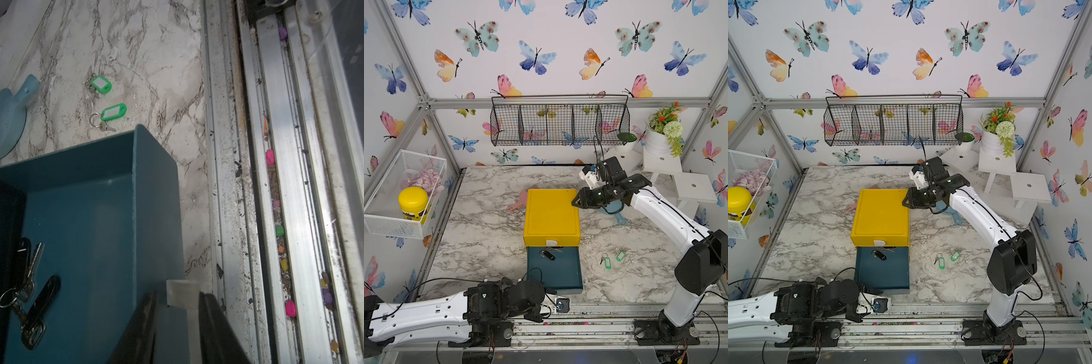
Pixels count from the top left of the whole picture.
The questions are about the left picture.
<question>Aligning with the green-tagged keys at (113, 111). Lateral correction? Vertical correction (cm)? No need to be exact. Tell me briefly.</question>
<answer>10 cm to the left and 4 cm up, roughly.</answer>
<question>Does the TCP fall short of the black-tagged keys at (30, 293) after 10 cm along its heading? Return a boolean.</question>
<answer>False</answer>
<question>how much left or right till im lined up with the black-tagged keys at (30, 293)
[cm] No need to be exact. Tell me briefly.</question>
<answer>About 14 cm to the left.</answer>
